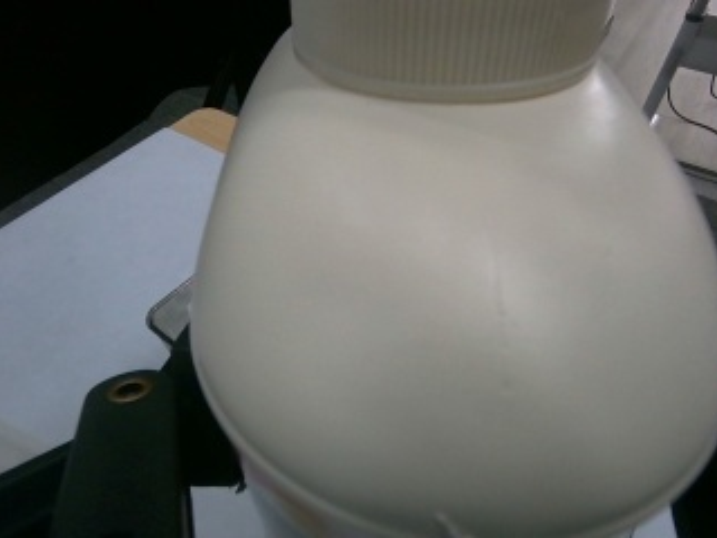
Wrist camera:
[request] Depth reading at the surface at x=63, y=440?
[reply] Roughly 31.4 cm.
[request] How far away does the surface at x=122, y=415 sit from the point where this was shot?
[reply] Roughly 7.2 cm.
[request] Who's farther from the camera here, the surface at x=45, y=382 or the surface at x=460, y=393?
[reply] The surface at x=45, y=382.
[request] Say the depth of the surface at x=688, y=39.
[reply] Roughly 127.6 cm.
[request] How far from the camera would you say the surface at x=231, y=498 is?
[reply] Roughly 28.9 cm.
[request] Please report the distance between the lens and the surface at x=157, y=151.
[reply] Roughly 51.2 cm.
